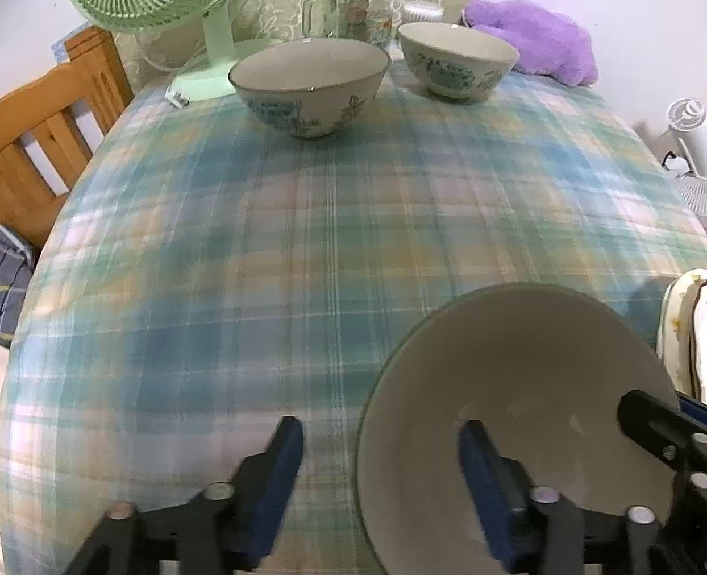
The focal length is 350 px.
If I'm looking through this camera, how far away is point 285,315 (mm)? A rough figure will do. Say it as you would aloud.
One hundred ninety millimetres.
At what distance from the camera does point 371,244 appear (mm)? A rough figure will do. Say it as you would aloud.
Two hundred fifteen millimetres.
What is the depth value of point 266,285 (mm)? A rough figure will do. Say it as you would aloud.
Two hundred one millimetres.
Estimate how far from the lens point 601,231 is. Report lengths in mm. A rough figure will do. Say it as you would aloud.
Two hundred thirty-one millimetres.
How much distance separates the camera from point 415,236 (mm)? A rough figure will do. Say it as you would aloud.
Two hundred nineteen millimetres.
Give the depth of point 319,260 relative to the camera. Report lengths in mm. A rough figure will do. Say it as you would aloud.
Two hundred nine millimetres.
